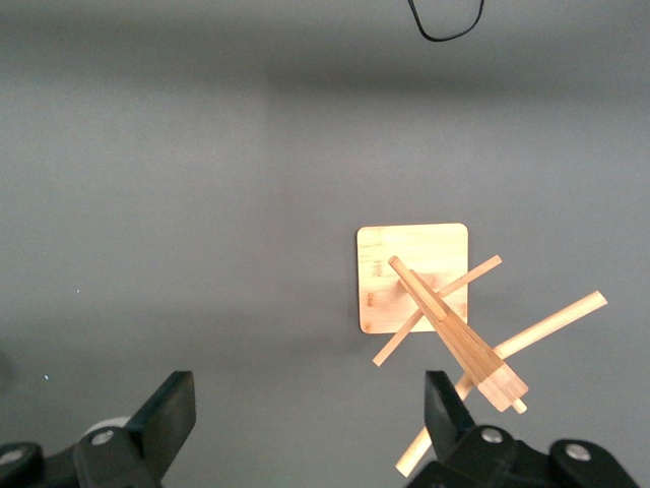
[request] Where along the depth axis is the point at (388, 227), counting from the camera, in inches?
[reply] 22.5
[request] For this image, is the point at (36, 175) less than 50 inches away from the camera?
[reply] yes
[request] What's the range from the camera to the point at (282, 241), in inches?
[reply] 23.1
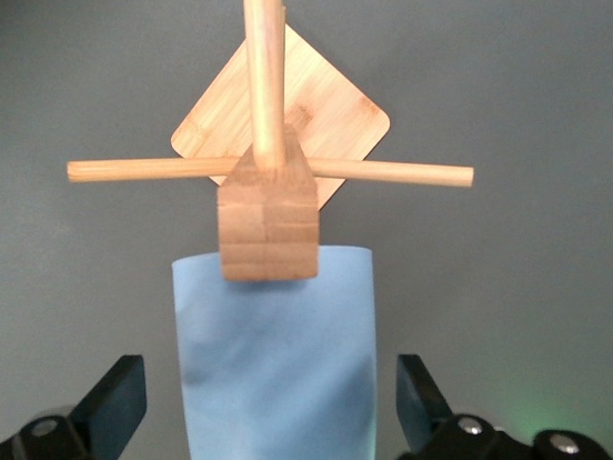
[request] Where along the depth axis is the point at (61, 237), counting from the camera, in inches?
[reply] 17.7
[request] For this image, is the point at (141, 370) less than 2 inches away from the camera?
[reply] no
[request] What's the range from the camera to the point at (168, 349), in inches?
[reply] 19.3
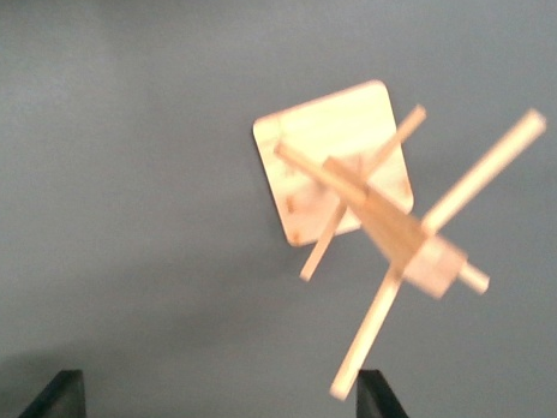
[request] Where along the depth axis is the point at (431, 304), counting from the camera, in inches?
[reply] 24.4
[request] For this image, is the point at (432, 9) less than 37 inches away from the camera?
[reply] yes
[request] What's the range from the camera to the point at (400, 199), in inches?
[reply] 22.7
